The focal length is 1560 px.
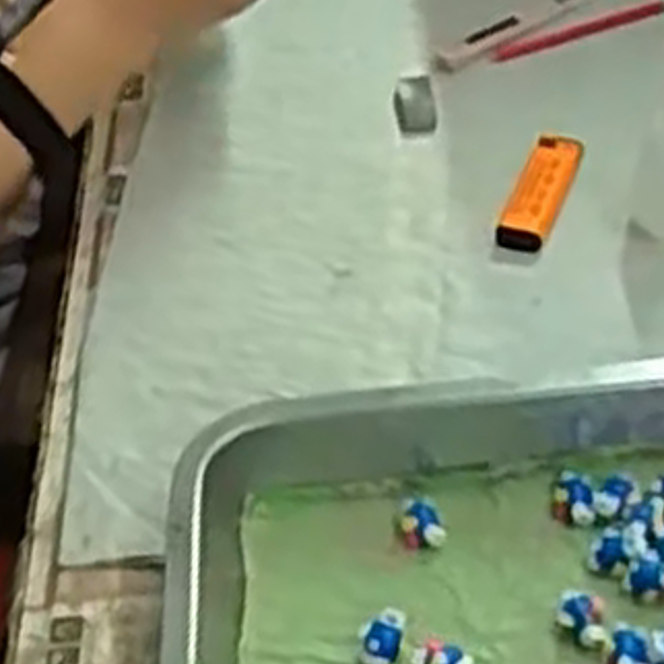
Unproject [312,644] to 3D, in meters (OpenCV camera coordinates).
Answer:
(-0.007, 0.117, 0.595)

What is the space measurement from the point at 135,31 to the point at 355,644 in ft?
1.353

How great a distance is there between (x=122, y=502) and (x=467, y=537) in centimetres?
14.7

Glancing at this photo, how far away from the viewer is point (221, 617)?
612mm

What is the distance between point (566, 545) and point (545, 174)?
0.239 meters

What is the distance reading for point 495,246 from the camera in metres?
0.772

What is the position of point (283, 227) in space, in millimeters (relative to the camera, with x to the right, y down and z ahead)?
(-25, -54, 809)

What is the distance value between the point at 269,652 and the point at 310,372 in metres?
0.158

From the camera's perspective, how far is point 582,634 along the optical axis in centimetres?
58.4

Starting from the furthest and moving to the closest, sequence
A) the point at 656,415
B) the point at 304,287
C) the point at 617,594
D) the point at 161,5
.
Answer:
the point at 161,5 > the point at 304,287 > the point at 656,415 > the point at 617,594

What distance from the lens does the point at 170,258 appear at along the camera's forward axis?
795 millimetres

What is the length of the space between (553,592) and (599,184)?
10.98 inches

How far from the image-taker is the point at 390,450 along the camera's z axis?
66.1 centimetres

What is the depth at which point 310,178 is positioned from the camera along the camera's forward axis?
0.828 meters

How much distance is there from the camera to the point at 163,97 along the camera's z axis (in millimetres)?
894

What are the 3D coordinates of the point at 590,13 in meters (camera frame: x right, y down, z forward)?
(0.153, -0.189, 0.921)

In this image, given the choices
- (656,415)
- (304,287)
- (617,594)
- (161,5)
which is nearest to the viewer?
(617,594)

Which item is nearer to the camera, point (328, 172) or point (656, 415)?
point (656, 415)

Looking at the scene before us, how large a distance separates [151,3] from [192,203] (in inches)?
4.57

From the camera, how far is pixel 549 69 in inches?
35.38

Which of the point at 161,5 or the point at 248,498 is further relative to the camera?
the point at 161,5

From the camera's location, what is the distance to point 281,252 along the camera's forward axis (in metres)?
0.788
